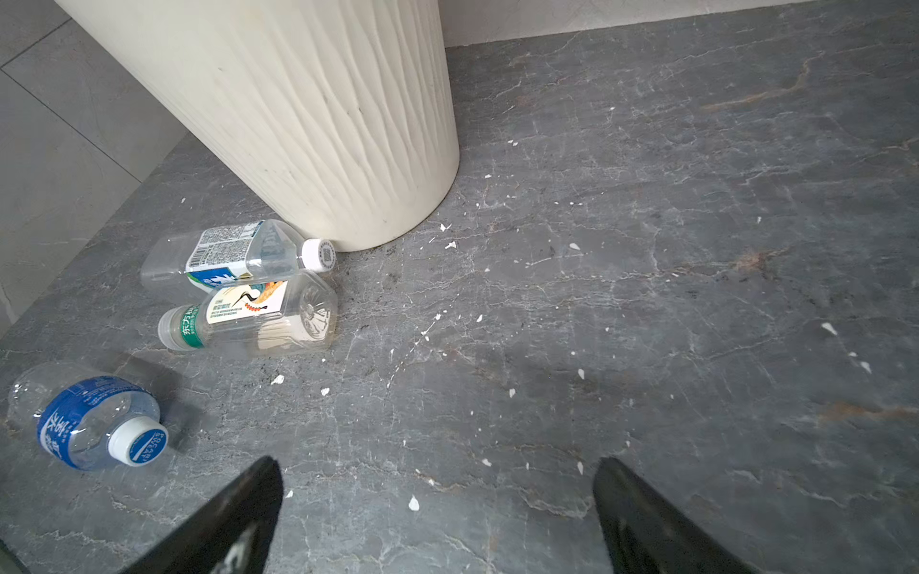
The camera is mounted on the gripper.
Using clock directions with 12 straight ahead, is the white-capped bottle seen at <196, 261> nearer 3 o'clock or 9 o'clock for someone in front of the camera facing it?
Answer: 3 o'clock
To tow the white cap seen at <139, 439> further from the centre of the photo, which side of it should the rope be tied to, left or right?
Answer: Left
